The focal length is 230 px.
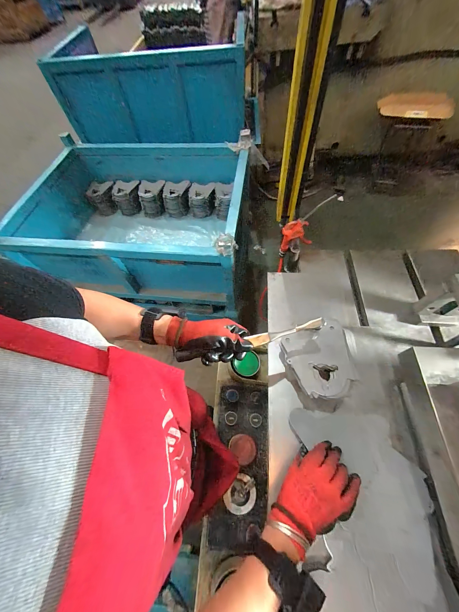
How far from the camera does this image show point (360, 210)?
7.104 ft

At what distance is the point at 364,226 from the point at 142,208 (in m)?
2.03

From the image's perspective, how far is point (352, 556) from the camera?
1.170ft

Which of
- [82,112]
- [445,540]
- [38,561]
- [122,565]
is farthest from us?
[82,112]

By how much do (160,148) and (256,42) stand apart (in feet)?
3.52

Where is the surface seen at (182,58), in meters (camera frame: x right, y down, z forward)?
(-0.200, -1.049, 0.965)

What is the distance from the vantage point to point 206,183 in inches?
46.59

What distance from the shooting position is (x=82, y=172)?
1128 mm

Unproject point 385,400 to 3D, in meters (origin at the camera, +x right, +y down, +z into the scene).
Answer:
(0.329, 0.200, 0.479)

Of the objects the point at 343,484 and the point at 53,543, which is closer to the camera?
the point at 53,543

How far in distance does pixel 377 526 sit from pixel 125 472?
0.43 m

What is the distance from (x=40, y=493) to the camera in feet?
0.46

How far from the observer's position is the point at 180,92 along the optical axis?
112.1 centimetres

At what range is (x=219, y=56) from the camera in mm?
973

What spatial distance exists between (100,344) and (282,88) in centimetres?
228.2

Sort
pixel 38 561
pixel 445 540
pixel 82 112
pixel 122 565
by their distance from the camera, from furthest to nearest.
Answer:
pixel 82 112 → pixel 445 540 → pixel 122 565 → pixel 38 561

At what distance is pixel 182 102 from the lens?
3.827ft

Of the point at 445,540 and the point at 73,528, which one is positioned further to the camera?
the point at 445,540

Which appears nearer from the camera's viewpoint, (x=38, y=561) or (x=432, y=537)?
(x=38, y=561)

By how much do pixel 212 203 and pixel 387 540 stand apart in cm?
125.2

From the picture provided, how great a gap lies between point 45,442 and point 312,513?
0.36m

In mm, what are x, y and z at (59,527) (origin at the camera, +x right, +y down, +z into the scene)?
(-105, 137, 141)

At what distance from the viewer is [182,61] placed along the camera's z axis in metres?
0.98
